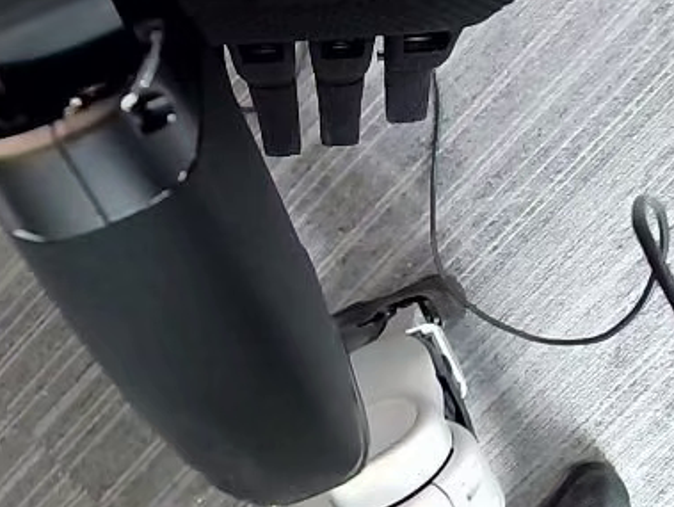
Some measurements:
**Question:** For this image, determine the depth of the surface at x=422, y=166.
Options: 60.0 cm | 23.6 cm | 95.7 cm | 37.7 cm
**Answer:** 60.0 cm

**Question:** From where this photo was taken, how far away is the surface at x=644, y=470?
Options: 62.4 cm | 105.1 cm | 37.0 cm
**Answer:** 62.4 cm

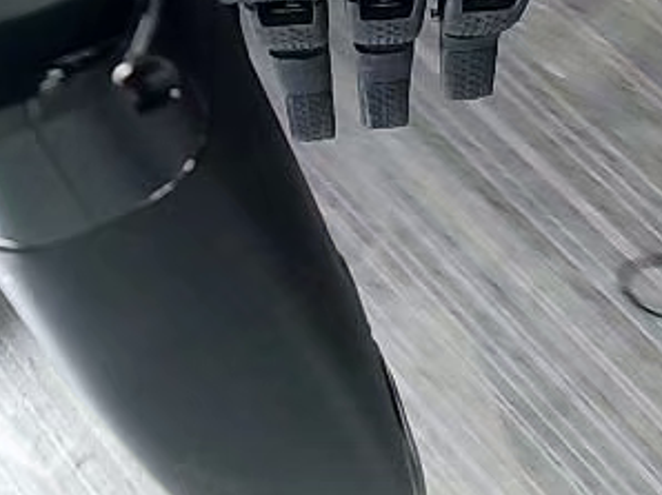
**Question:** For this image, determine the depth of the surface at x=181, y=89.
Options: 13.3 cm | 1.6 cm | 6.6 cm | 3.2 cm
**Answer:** 6.6 cm

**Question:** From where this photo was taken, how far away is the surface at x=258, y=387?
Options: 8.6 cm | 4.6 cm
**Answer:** 8.6 cm

